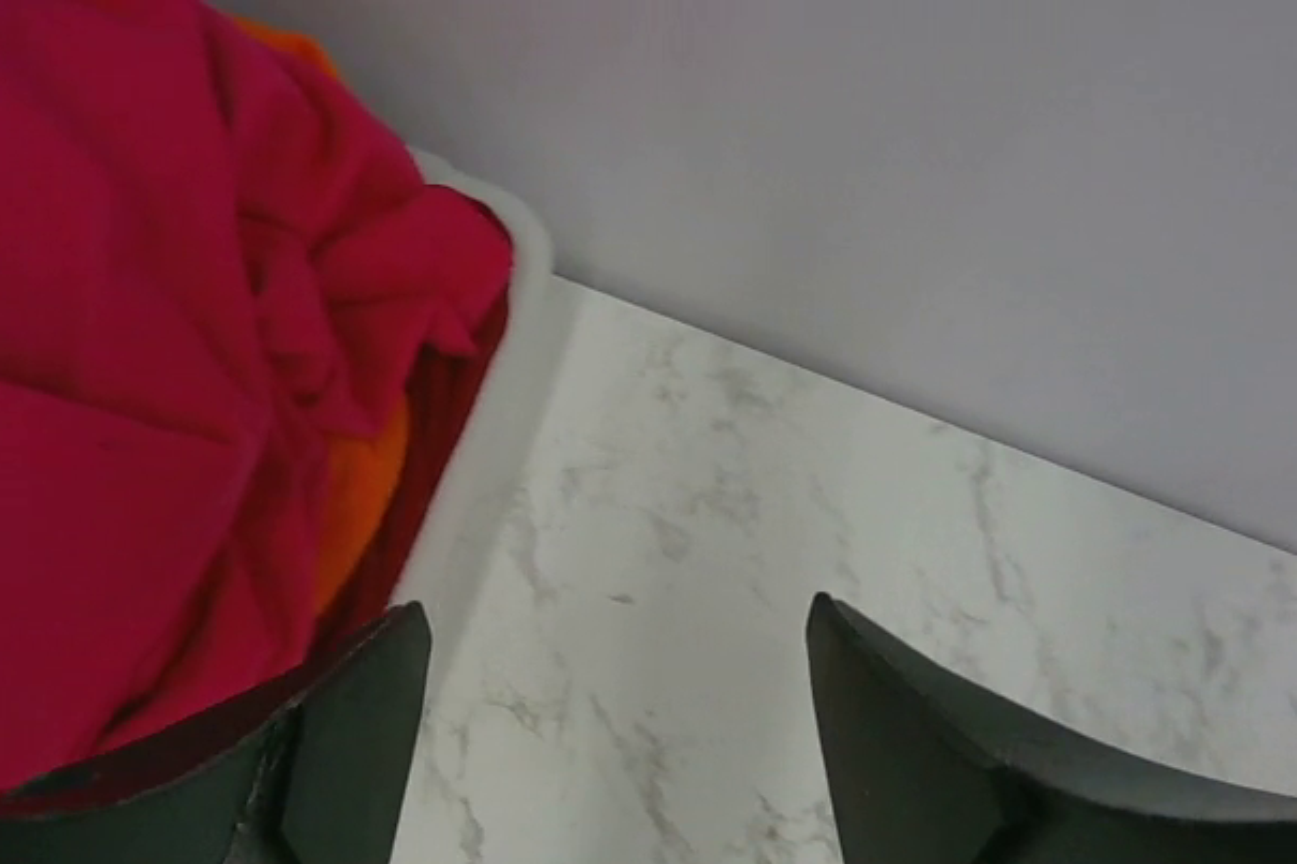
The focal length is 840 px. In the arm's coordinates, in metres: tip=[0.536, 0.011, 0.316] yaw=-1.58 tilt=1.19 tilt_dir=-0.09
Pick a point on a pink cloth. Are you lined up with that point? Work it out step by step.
Pink cloth: at (209, 266)
Where the gripper would land if lowered vertically: (512, 725)
Offset right in the image ≈ -0.104 m
Offset up in the image ≈ 0.114 m
Image right, in the arm's axes = (cos(yaw), sin(yaw)) = (cos(-1.58), sin(-1.58)) = (-0.009, -1.000)
Image up, in the arm's axes = (-sin(yaw), cos(yaw)) = (1.000, -0.009)
Move = offset right × image right + offset up × image up = -0.104 × (-0.009, -1.000) + 0.114 × (1.000, -0.009) = (0.115, 0.103) m
Target = tip + move = (0.536, 0.011) + (0.115, 0.103) = (0.651, 0.114) m
Distance to move = √(0.115² + 0.103²) = 0.154 m
Lined up (within 0.02 m)? 0.154 ≥ 0.02, so no
